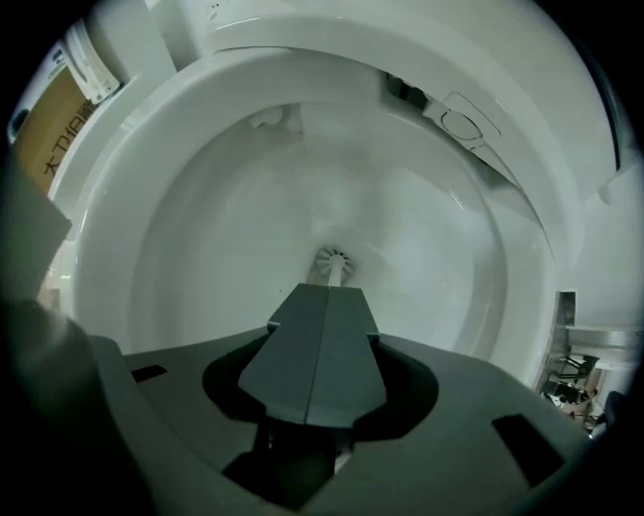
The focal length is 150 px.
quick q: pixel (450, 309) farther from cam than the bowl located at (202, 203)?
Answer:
yes
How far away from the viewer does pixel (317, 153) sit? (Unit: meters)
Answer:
0.147 m or so.
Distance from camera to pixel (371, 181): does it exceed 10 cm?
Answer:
yes
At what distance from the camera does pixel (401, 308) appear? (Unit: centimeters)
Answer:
Close to 18.3 cm.
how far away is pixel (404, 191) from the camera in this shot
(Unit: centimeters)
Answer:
15.7 cm.
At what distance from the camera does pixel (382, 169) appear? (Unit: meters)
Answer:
Roughly 0.150 m from the viewpoint.
